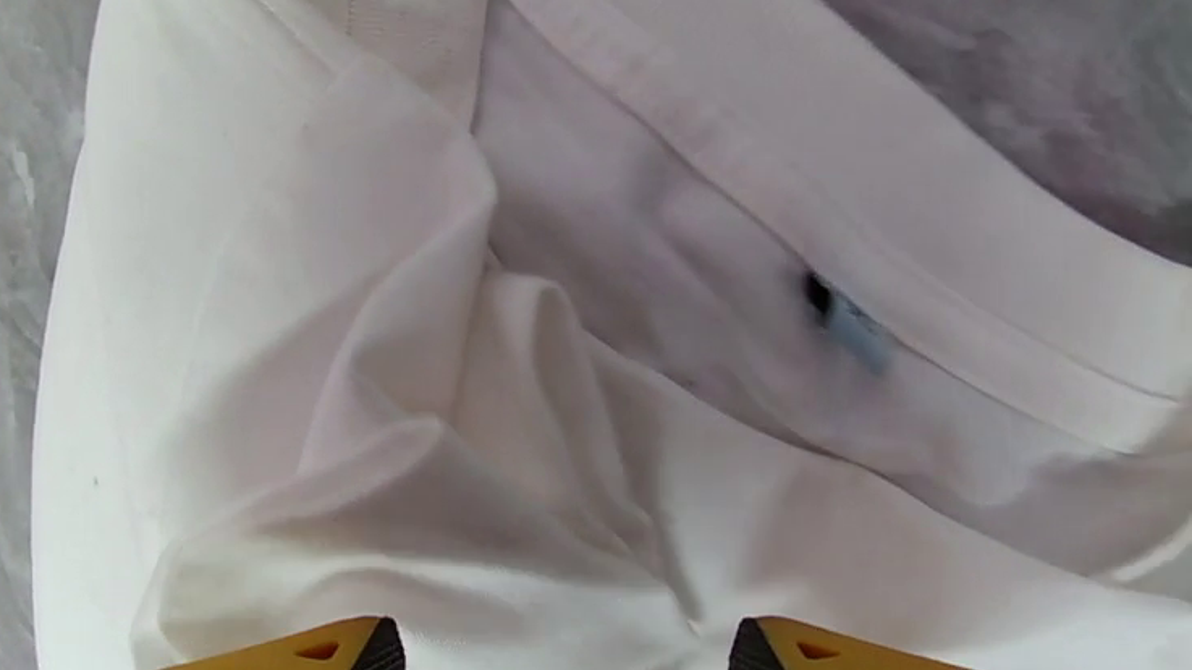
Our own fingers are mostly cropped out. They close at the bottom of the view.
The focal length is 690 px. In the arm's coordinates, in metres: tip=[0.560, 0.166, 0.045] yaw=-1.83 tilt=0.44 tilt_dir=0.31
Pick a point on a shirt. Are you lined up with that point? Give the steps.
Shirt: pixel (384, 382)
Spot straight below the gripper: (596, 615)
Error right in the picture ≈ -0.032 m
Error up in the picture ≈ 0.037 m
Picture right, in the arm's axes = (cos(yaw), sin(yaw)) = (cos(-1.83), sin(-1.83)) = (-0.256, -0.967)
Picture up, in the arm's axes = (-sin(yaw), cos(yaw)) = (0.967, -0.256)
Move = error right × picture right + error up × picture up = -0.032 × (-0.256, -0.967) + 0.037 × (0.967, -0.256) = (0.044, 0.021) m
New position = tip + move = (0.560, 0.166) + (0.044, 0.021) = (0.604, 0.187) m
Distance to move = √(0.044² + 0.021²) = 0.049 m
Lined up (within 0.02 m)? 0.049 ≥ 0.02, so no
